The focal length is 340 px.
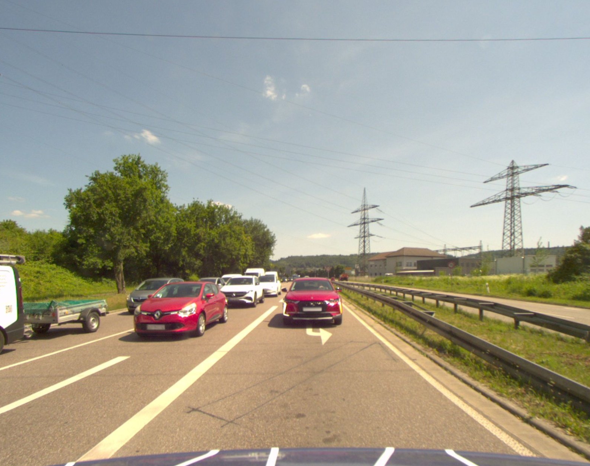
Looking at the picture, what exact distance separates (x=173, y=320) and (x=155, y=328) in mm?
446

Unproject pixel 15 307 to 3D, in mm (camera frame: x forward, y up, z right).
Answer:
(6752, -1572, -5988)

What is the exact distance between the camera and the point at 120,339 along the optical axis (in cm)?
898

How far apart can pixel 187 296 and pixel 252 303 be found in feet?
18.5

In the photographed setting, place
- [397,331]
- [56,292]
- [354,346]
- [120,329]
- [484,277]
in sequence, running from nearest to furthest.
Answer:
[354,346] < [397,331] < [120,329] < [56,292] < [484,277]

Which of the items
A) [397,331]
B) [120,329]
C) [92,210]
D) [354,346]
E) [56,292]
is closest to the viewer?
[354,346]

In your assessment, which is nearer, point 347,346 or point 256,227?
point 347,346

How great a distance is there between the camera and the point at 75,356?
689cm

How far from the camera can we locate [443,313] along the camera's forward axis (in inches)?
522

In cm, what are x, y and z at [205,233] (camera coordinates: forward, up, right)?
(3592, -18, -969)

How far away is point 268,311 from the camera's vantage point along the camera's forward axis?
616 inches

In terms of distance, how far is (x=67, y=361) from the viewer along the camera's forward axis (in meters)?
6.44

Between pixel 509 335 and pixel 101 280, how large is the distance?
33439 millimetres

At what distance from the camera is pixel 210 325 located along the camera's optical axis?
9184mm

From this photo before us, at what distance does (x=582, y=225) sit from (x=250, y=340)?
42145 mm

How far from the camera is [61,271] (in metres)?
28.4

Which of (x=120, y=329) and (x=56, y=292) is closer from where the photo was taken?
(x=120, y=329)

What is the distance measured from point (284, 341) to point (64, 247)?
34.2 meters

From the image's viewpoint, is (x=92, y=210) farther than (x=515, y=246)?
No

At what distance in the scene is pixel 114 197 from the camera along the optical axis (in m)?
20.6

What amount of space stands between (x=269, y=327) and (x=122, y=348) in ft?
14.6

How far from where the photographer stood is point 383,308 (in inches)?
566

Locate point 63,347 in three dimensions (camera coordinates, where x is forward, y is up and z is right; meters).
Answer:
(7.99, -2.88, -5.91)
